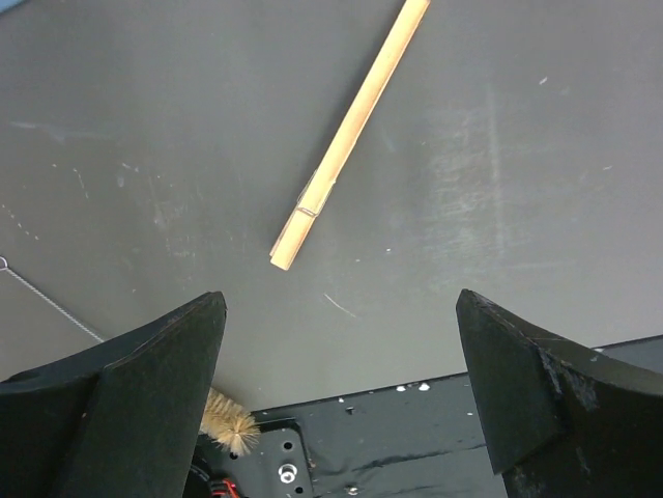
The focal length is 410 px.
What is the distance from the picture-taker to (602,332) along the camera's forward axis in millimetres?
295

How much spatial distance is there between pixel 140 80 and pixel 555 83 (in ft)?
0.83

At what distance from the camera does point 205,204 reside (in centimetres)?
25.7

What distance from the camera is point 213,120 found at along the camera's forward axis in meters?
0.24

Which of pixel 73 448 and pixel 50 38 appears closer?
pixel 73 448

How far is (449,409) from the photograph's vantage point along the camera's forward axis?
0.987 feet

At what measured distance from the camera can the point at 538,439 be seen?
0.287ft

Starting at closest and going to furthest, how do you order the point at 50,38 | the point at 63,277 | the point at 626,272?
the point at 50,38 < the point at 63,277 < the point at 626,272

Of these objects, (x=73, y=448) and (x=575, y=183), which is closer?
(x=73, y=448)

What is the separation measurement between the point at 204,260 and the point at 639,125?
0.30 meters

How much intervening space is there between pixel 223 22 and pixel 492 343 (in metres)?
0.23

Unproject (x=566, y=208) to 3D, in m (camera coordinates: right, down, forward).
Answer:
(0.154, -0.028, 0.270)

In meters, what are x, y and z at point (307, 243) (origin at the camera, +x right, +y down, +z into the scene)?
(-0.019, -0.004, 0.266)

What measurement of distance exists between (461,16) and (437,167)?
0.291 feet

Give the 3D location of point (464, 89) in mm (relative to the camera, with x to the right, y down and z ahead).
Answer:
(79, -98, 248)

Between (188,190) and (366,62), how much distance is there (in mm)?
134

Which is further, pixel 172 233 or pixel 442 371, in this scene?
pixel 442 371

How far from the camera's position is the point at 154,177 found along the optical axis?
0.823 feet

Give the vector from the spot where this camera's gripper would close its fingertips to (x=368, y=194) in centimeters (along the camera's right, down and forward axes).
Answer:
(1.9, -5.5, 11.1)

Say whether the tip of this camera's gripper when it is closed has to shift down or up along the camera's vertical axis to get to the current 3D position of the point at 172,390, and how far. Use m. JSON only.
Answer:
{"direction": "down", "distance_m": 0.017}

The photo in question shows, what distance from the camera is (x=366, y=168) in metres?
0.26

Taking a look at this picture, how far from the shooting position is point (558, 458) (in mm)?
79

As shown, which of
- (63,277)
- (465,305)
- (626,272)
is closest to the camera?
(465,305)

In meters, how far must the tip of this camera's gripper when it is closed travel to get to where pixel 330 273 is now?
0.12

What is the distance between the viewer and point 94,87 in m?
0.24

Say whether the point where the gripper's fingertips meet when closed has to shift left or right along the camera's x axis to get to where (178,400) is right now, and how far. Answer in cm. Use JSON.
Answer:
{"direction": "left", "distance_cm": 4.4}

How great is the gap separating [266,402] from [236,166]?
0.552 ft
